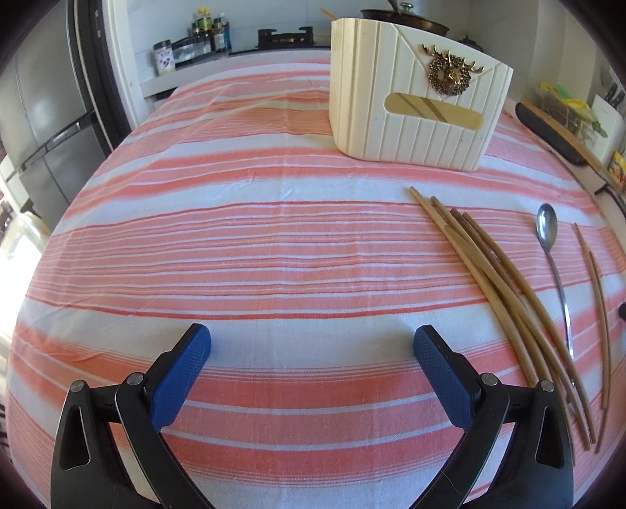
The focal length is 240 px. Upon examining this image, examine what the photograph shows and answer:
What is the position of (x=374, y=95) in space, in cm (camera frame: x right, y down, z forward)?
(4.8, -12.1, 14.6)

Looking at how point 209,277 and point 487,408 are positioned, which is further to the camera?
point 209,277

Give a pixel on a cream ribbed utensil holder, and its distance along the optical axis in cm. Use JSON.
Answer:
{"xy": [411, 98], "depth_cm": 14.3}

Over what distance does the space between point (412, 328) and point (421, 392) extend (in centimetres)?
3.3

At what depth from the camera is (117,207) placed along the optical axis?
166 mm

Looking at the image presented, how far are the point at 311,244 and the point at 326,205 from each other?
34 mm

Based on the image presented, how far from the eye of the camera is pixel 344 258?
0.13m

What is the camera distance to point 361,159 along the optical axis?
7.66 inches

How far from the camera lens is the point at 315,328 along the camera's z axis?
11.0cm

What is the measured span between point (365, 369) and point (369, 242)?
7.3 centimetres

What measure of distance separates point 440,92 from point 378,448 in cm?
22.6

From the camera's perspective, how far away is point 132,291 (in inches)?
4.68

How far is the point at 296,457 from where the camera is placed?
7.5 cm

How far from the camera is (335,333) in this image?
4.29 inches

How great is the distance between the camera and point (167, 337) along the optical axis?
105 millimetres

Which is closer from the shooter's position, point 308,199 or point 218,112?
point 308,199

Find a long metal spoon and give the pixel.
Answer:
(554, 266)

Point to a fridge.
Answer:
[43,118]

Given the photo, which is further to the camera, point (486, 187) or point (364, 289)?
point (486, 187)

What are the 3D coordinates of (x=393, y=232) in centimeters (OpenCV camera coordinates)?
(5.2, -1.7, 14.5)
